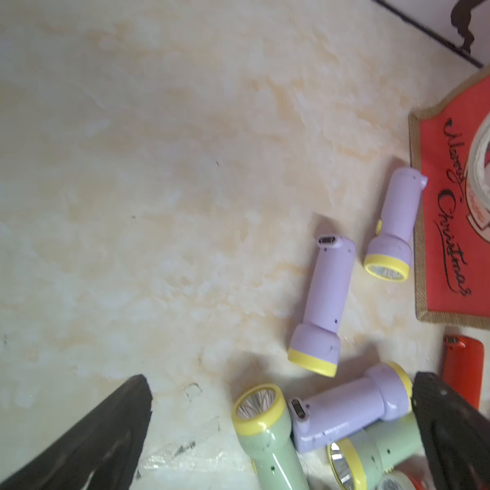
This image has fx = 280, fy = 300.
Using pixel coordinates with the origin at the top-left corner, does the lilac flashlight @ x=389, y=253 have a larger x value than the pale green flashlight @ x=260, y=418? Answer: Yes.
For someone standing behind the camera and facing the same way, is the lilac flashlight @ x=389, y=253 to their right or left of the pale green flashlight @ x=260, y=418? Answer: Right.
